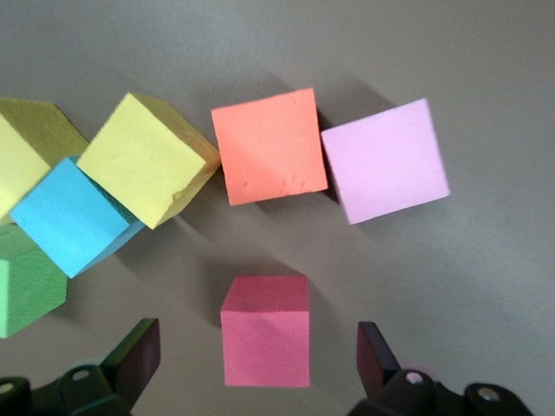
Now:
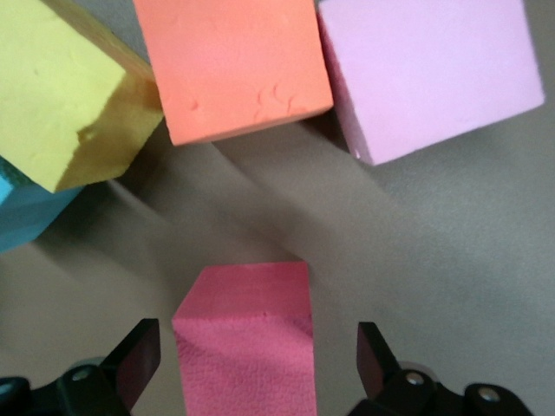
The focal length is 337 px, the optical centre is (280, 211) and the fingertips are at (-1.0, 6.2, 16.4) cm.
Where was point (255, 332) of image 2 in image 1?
[272, 322]
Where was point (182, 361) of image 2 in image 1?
[224, 338]
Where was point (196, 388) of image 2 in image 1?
[232, 356]
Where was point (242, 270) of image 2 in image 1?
[262, 280]
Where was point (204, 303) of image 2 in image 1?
[239, 301]
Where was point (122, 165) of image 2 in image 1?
[184, 205]
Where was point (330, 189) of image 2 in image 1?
[326, 228]
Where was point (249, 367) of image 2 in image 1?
[267, 344]
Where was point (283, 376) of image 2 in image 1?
[288, 351]
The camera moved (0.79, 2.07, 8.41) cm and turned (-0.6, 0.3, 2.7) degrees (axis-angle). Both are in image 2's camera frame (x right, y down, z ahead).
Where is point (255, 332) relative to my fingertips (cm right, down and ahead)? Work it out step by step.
Same point in image 1: (272, 322)
Lens distortion: small, but the point shifts too little to triangulate reliably
Depth by eye ≈ 14.1 cm
Right of the camera = (x − centre x) × depth ÷ focal length = (255 − 280) × 14.1 ÷ 337 = -1.0 cm
Down from the camera = (y − centre y) × depth ÷ focal length = (332 − 211) × 14.1 ÷ 337 = 5.1 cm
Offset = (right, down, depth) − fingertips = (-1.0, 5.1, 14.1) − (-1.0, 6.2, 16.4) = (0.0, -1.1, -2.3) cm
Would closing now pinch that exact spot? maybe
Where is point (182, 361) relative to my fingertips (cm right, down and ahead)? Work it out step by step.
Same point in image 1: (224, 338)
Lens distortion: small
Corrected for the turn = (224, 338) rotated by (0.6, -0.3, -2.7) degrees = (228, 337)
Shift in x = 228 − 182 = 46 px
Pixels from centre = 228 − 280 = -52 px
Depth = (focal length × move right − pixels from centre × move ahead) ÷ shift = (337 × 0.79 − (-52) × 8.41) ÷ 46 = (266.23 − (-437.32)) ÷ 46 = 703.55 ÷ 46 = 15.3 cm
Right of the camera = (x − centre x) × depth ÷ focal length = (182 − 280) × 15.3 ÷ 337 = -4.4 cm
Down from the camera = (y − centre y) × depth ÷ focal length = (361 − 211) × 15.3 ÷ 337 = 6.8 cm
Offset = (right, down, depth) − fingertips = (-4.4, 6.8, 15.3) − (-1.0, 6.2, 16.4) = (-3.4, 0.6, -1.1) cm
Would closing now pinch that exact spot? maybe
